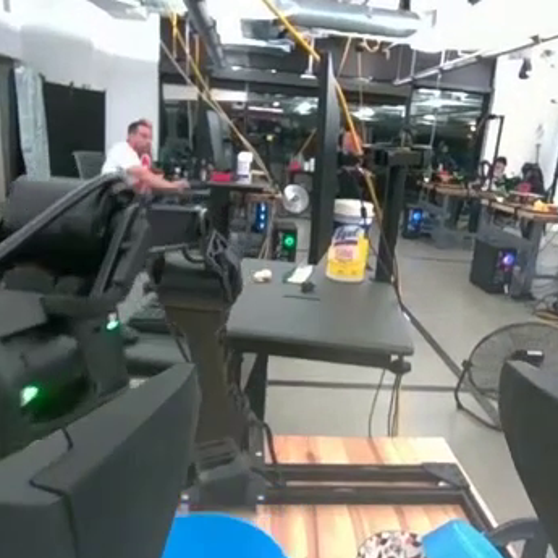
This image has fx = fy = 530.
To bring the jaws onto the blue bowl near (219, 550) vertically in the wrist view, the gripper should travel 10.8 inches down.
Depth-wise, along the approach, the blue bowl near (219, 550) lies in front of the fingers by 8.5 inches.
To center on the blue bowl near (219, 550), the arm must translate left.
